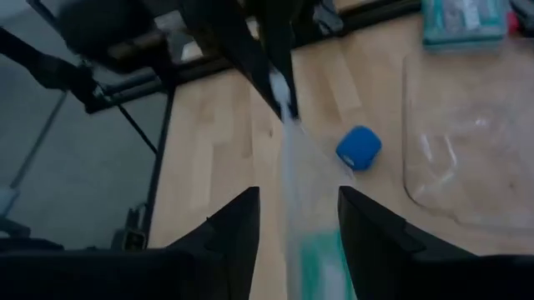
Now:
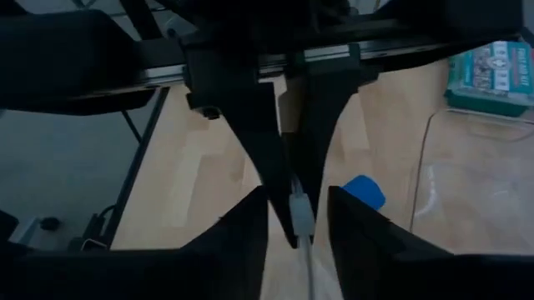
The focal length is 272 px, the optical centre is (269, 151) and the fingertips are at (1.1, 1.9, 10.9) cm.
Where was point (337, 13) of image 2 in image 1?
out of view
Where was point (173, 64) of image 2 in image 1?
[172, 10]
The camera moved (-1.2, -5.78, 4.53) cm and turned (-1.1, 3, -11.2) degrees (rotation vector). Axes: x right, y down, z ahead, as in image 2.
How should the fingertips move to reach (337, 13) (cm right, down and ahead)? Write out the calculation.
In image 1: out of view, so can't triangulate
Estimated depth ≈ 10.8 cm
Right of the camera = (x - centre x) * depth / focal length = (337 - 269) * 10.8 / 272 = 2.7 cm
Down from the camera = (y - centre y) * depth / focal length = (13 - 151) * 10.8 / 272 = -5.5 cm
Offset = (right, down, depth) - fingertips = (2.7, -5.5, 10.8) - (1.1, 1.9, 10.9) = (1.6, -7.4, -0.1) cm
If I closed now, would that point be between the fingertips? no
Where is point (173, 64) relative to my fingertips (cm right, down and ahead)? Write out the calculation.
In image 1: (172, 10)
Lens distortion: small
With the camera's turn undone = (172, 10) rotated by (1.1, -3, 11.2) degrees = (185, -17)
Shift in y = -17 - 64 = -81 px
Pixels from centre = -17 - 151 = -168 px
Depth = (focal length * move down - pixels from centre * move ahead) / shift = (272 * (-5.78) - (-168) * 4.53) / (-81) = (-1572.16 - (-761.04)) / (-81) = -811.12 / (-81) = 10.0 cm
Right of the camera = (x - centre x) * depth / focal length = (173 - 269) * 10.0 / 272 = -3.5 cm
Down from the camera = (y - centre y) * depth / focal length = (64 - 151) * 10.0 / 272 = -3.2 cm
Offset = (right, down, depth) - fingertips = (-3.5, -3.2, 10.0) - (1.1, 1.9, 10.9) = (-4.6, -5.1, -0.9) cm
If I closed now, would that point be between the fingertips? no
